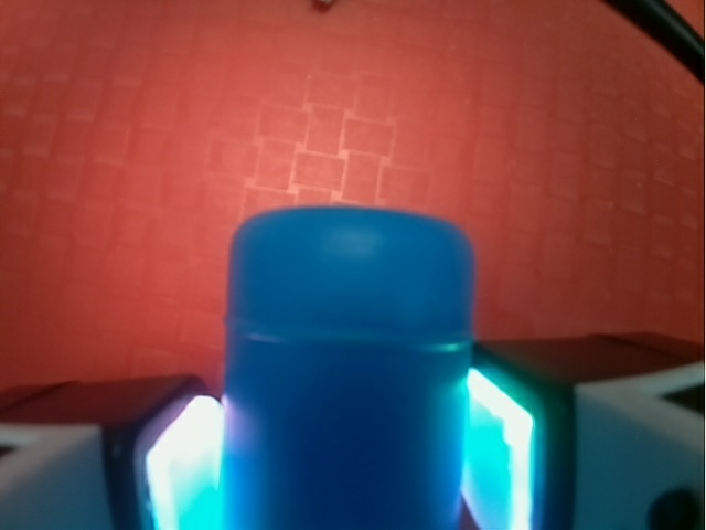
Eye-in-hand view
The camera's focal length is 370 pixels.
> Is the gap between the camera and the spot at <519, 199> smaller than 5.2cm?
no
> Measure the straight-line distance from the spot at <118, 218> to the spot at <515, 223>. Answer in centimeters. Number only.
8.1
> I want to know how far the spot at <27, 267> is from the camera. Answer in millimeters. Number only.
70
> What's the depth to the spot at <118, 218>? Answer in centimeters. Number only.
7.1
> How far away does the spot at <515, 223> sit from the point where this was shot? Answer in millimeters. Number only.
74
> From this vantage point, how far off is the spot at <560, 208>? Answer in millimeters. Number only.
75
